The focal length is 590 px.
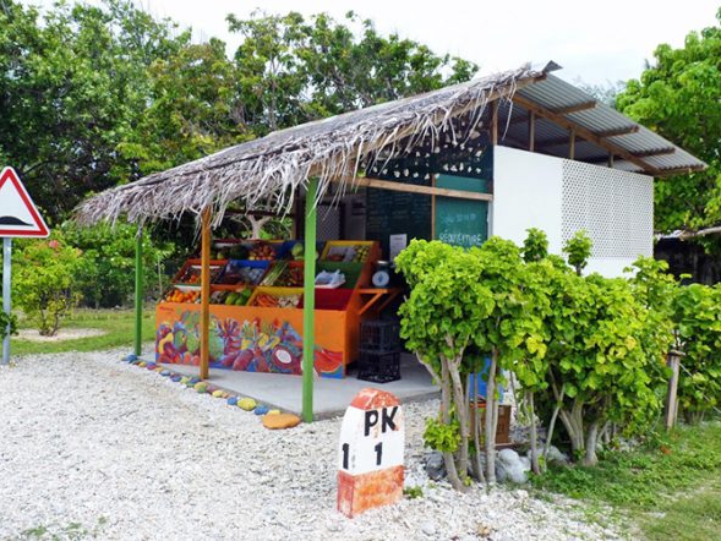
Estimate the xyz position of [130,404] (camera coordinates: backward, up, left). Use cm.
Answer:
(-600, -139, 239)

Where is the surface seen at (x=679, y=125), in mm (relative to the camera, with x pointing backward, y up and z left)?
(-12350, 3014, -6631)

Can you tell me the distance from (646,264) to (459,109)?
8.21ft

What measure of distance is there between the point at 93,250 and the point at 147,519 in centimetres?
1331

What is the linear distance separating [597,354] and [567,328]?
0.84 feet

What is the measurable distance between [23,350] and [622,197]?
9.79 meters

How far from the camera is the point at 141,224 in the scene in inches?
300

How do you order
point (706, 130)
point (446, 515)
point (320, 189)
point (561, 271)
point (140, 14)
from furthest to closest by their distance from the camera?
1. point (140, 14)
2. point (706, 130)
3. point (320, 189)
4. point (561, 271)
5. point (446, 515)

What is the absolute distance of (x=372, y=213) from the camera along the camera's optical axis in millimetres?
8946

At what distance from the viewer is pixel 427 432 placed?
3778mm

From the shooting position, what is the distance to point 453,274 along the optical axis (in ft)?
11.5

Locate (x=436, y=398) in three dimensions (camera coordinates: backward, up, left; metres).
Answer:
(-6.53, -1.42, -0.84)

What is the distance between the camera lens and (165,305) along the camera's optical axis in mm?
8191

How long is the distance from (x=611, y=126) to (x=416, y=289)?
6.24 meters

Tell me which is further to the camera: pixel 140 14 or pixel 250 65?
pixel 140 14

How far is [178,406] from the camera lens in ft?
19.6

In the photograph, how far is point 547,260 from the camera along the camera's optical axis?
4.21 metres

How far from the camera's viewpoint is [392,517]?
3350 mm

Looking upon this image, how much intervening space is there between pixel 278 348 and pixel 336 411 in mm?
1910

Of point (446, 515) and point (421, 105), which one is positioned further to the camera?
point (421, 105)

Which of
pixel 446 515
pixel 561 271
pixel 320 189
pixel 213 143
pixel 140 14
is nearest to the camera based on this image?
pixel 446 515

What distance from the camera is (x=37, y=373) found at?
24.1ft

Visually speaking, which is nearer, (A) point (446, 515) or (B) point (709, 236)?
(A) point (446, 515)
